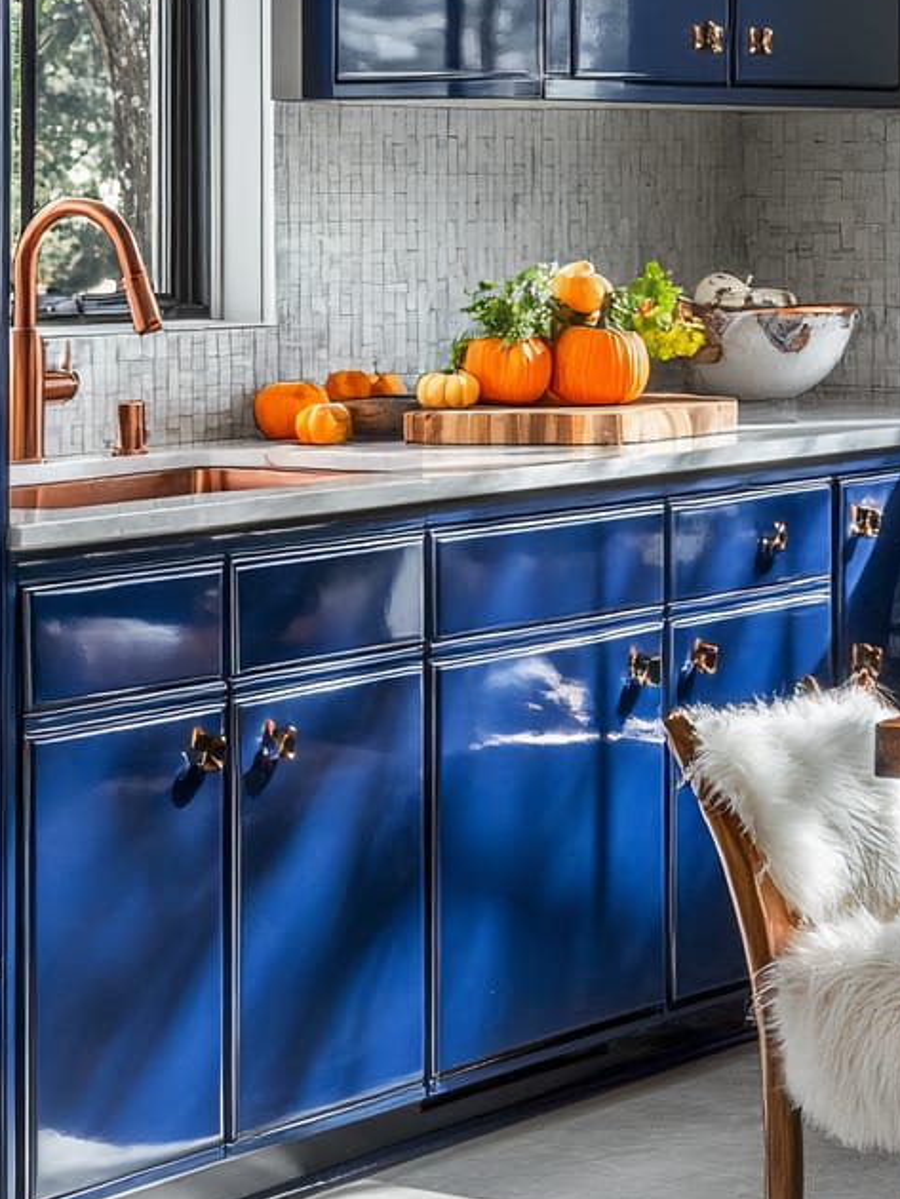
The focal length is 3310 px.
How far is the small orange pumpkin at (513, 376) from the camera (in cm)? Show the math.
Endpoints: (462, 370), (552, 370)
Actual size ≈ 13.6 cm
Size in the image = 552 - 462 = 90 px
Distance = focal length * actual size / size in the image = 3310 * 13.6 / 90 = 500.2 cm
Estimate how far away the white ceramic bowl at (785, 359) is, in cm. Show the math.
Endpoints: (696, 357), (845, 353)
Actual size ≈ 25.9 cm
Size in the image = sqrt((845 - 696)^2 + (357 - 353)^2) = 149 px
Distance = focal length * actual size / size in the image = 3310 * 25.9 / 149 = 575.4 cm
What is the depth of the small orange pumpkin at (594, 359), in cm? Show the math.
Endpoints: (552, 364), (650, 364)
Actual size ≈ 15.0 cm
Size in the image = 650 - 552 = 98 px
Distance = focal length * actual size / size in the image = 3310 * 15.0 / 98 = 506.6 cm
